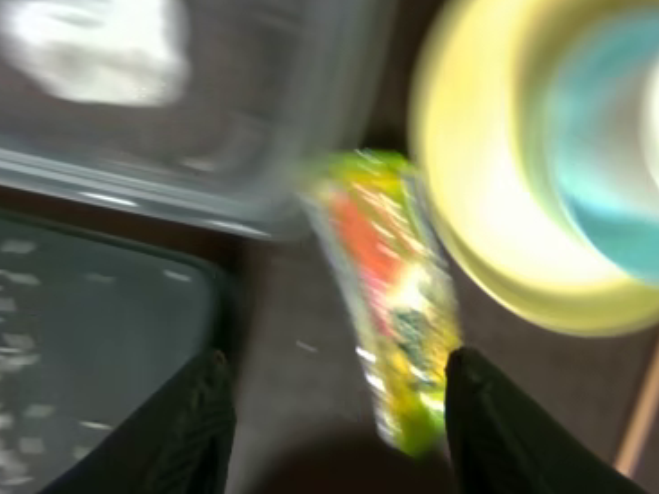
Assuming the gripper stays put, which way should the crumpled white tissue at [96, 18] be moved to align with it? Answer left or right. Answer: right
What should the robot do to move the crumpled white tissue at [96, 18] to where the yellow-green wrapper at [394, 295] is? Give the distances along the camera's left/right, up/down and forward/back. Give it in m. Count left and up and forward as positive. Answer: -0.118, -0.116, 0.054
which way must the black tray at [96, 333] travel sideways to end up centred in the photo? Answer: right
